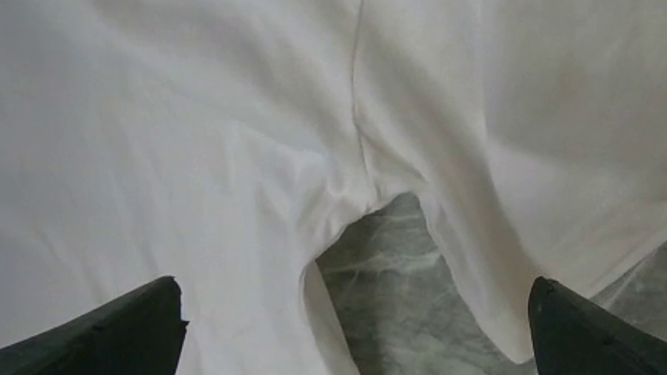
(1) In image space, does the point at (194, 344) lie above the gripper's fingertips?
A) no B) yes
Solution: A
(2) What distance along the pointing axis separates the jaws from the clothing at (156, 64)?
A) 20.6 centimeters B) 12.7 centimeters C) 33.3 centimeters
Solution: B
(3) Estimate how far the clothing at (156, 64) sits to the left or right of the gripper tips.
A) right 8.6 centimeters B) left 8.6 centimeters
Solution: B
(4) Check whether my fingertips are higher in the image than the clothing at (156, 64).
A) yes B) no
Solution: B
